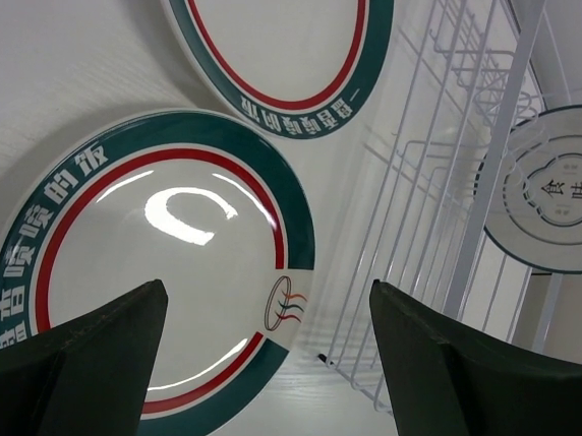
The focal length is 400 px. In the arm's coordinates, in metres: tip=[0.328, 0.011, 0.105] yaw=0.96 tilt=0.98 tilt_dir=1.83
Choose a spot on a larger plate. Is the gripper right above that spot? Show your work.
Larger plate: pixel (181, 198)
Spot straight below the gripper: (145, 251)
Gap right in the picture ≈ 0.023 m
Gap up in the picture ≈ 0.028 m
Picture right, in the arm's axes = (cos(yaw), sin(yaw)) = (cos(0.96), sin(0.96)) = (0.574, 0.819)
Picture up, in the arm's axes = (-sin(yaw), cos(yaw)) = (-0.819, 0.574)
Move = gap right × picture right + gap up × picture up = 0.023 × (0.574, 0.819) + 0.028 × (-0.819, 0.574) = (-0.010, 0.035) m
Goal = tip + move = (0.328, 0.011) + (-0.010, 0.035) = (0.318, 0.046) m
Length of the move = √((-0.010)² + 0.035²) = 0.036 m
Lined up (within 0.02 m)? 0.036 ≥ 0.02, so no
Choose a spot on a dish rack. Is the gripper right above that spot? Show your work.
Dish rack: pixel (414, 214)
Spot straight below the gripper: (145, 251)
Gap right in the picture ≈ 0.306 m
Gap up in the picture ≈ -0.007 m, ignoring height (the point only appears above the landing spot because of the viewpoint)
Picture right, in the arm's axes = (cos(yaw), sin(yaw)) = (cos(0.96), sin(0.96)) = (0.574, 0.819)
Picture up, in the arm's axes = (-sin(yaw), cos(yaw)) = (-0.819, 0.574)
Move = gap right × picture right + gap up × picture up = 0.306 × (0.574, 0.819) + (-0.007) × (-0.819, 0.574) = (0.181, 0.247) m
Goal = tip + move = (0.328, 0.011) + (0.181, 0.247) = (0.509, 0.258) m
Length of the move = √(0.181² + 0.247²) = 0.306 m
Lined up (within 0.02 m)? 0.306 ≥ 0.02, so no
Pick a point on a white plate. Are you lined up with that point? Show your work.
White plate: pixel (547, 216)
Spot straight below the gripper: (145, 251)
Gap right in the picture ≈ 0.432 m
Gap up in the picture ≈ -0.012 m, ignoring height (the point only appears above the landing spot because of the viewpoint)
Picture right, in the arm's axes = (cos(yaw), sin(yaw)) = (cos(0.96), sin(0.96)) = (0.574, 0.819)
Picture up, in the arm's axes = (-sin(yaw), cos(yaw)) = (-0.819, 0.574)
Move = gap right × picture right + gap up × picture up = 0.432 × (0.574, 0.819) + (-0.012) × (-0.819, 0.574) = (0.258, 0.347) m
Goal = tip + move = (0.328, 0.011) + (0.258, 0.347) = (0.586, 0.358) m
Length of the move = √(0.258² + 0.347²) = 0.432 m
Lined up (within 0.02 m)? 0.432 ≥ 0.02, so no
